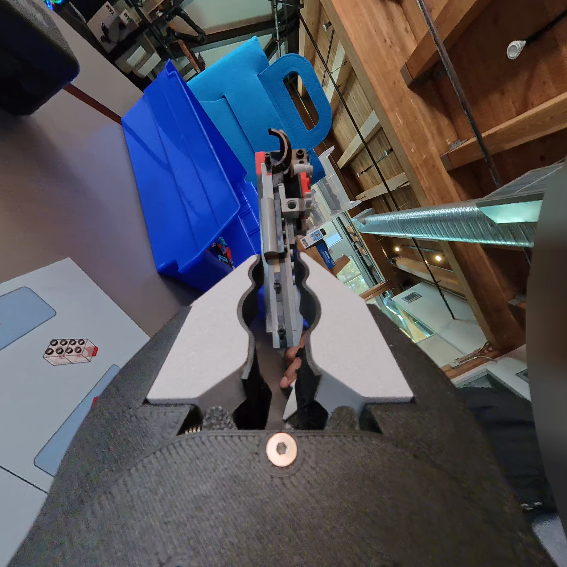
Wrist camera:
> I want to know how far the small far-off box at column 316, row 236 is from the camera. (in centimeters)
174
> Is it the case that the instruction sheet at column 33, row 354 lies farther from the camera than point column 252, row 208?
nope
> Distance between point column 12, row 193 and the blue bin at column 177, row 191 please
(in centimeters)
12
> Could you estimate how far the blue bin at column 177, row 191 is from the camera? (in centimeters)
25
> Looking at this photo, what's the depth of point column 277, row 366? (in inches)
15
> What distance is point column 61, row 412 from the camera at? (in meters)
0.11
